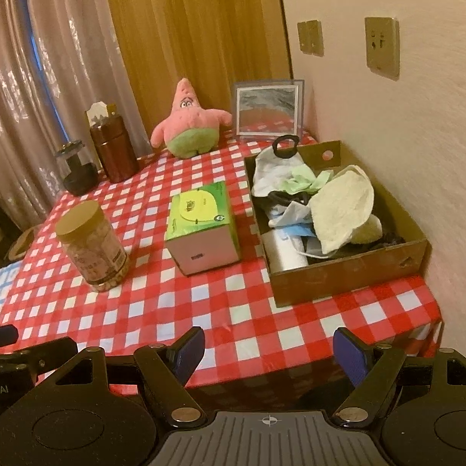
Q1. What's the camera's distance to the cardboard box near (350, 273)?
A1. Approximately 345 mm.

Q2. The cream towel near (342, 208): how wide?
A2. Approximately 90 mm.

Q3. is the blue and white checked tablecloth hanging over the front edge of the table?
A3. the checked tablecloth hanging over the front edge is red and white, not blue and white.

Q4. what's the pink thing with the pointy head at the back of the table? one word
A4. plush

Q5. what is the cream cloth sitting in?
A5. an open cardboard box

